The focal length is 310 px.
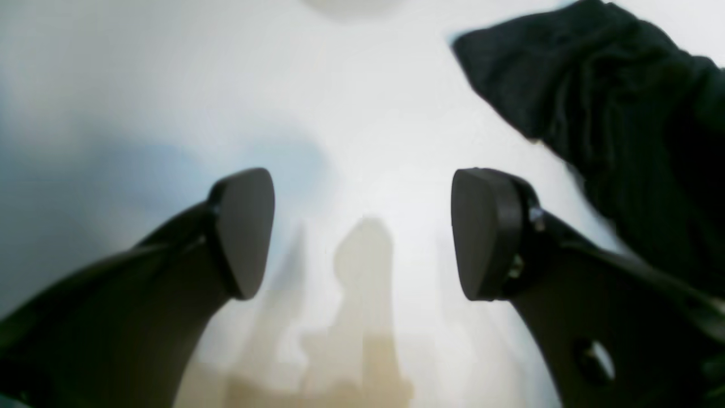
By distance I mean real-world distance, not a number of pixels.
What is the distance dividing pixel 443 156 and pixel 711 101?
0.20 metres

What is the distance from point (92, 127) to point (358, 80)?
13.3cm

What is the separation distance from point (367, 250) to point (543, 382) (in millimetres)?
113

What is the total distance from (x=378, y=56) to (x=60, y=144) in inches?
6.48

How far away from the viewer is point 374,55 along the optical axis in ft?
0.59

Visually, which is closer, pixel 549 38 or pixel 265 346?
pixel 265 346

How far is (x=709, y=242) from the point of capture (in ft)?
0.64

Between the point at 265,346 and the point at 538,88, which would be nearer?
the point at 265,346

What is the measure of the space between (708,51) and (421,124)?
0.818 feet

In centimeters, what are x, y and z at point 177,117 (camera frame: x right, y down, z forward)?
(-9.5, -4.5, 15.2)

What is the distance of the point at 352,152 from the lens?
165 millimetres

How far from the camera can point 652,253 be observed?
7.38 inches

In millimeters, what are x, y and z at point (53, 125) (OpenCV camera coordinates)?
(-147, -38, 141)

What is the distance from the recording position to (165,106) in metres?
0.15

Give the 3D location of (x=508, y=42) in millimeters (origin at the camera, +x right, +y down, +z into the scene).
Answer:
(90, -106, 196)

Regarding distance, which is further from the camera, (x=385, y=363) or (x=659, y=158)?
(x=659, y=158)

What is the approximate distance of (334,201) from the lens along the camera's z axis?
0.16 metres

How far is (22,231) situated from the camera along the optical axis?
0.13m

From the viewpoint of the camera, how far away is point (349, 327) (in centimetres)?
14.7

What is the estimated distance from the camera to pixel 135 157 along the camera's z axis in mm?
144

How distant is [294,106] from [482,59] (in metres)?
0.12
